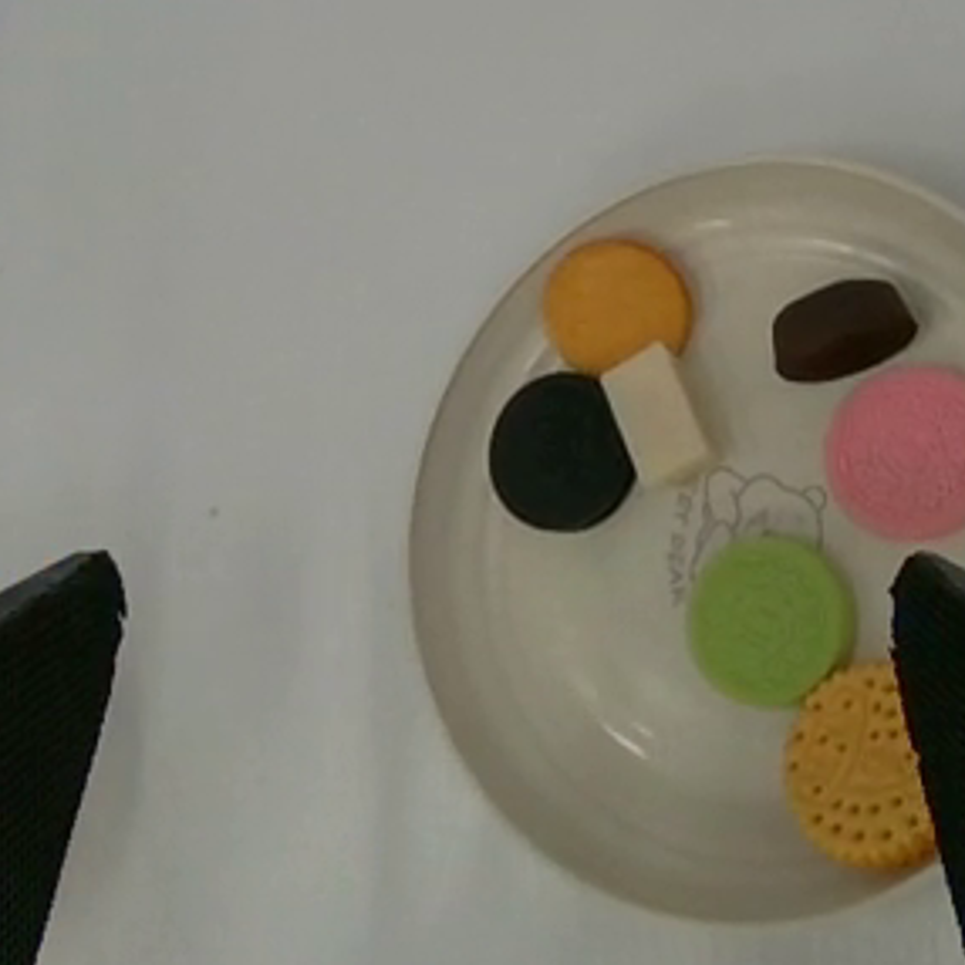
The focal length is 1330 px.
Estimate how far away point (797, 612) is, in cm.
33.5
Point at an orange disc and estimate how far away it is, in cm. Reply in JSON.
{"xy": [615, 295], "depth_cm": 37.8}
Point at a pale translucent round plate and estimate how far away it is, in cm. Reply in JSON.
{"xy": [585, 720], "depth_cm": 37.0}
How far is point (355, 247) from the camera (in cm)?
46.6
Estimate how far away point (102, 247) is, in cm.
54.6
